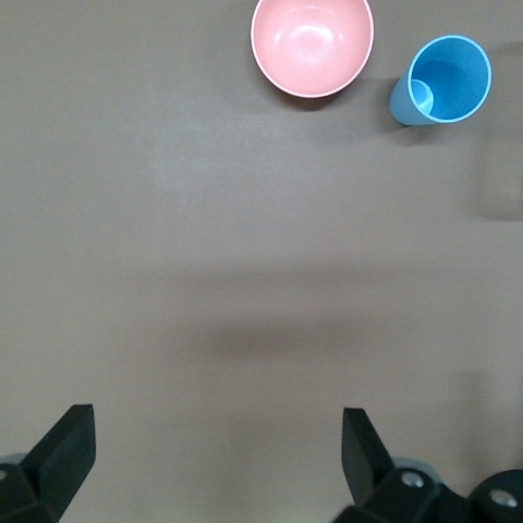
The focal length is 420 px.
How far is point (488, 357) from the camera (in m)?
0.57
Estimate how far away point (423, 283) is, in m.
0.56
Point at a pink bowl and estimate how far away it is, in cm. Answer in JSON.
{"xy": [313, 44], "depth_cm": 49.8}
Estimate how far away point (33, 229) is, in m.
0.55
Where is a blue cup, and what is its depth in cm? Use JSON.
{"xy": [444, 82], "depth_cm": 48.3}
